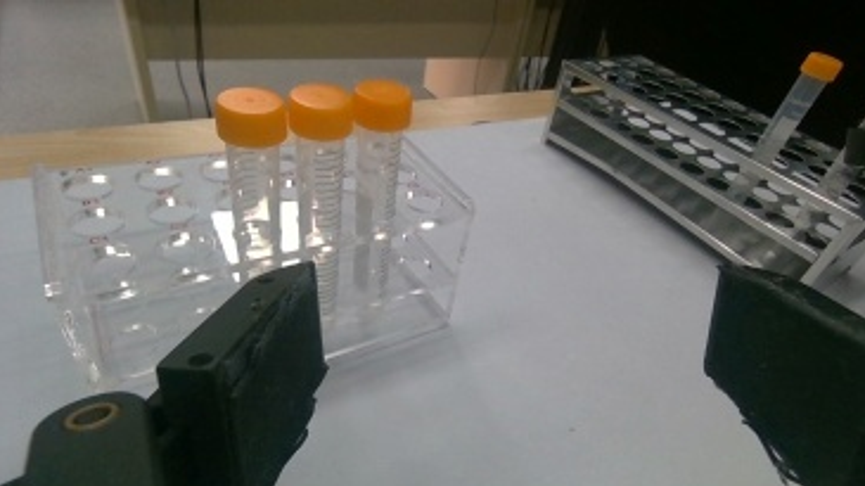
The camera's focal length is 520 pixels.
the cap at 250,124_width = 2.0 centimeters
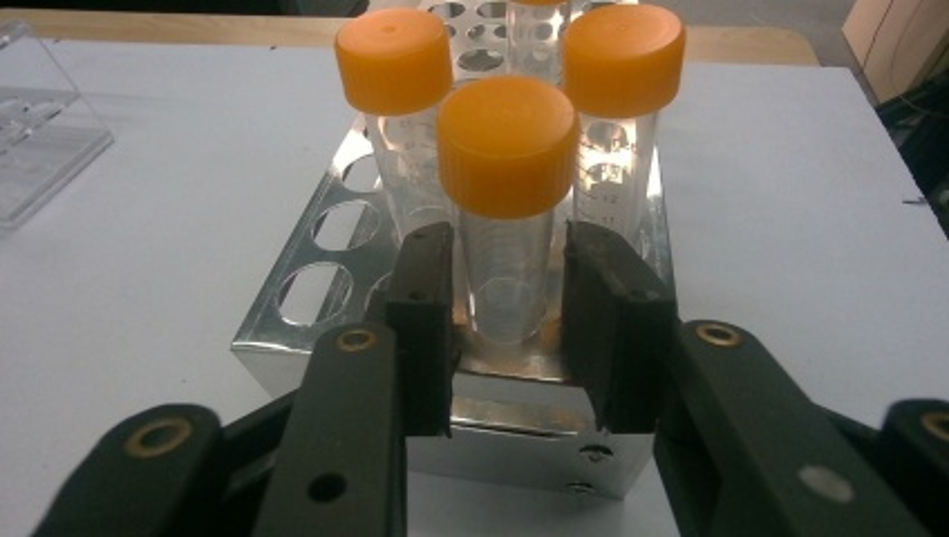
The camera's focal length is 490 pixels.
the orange screw cap at 509,126_width = 1.7 centimeters
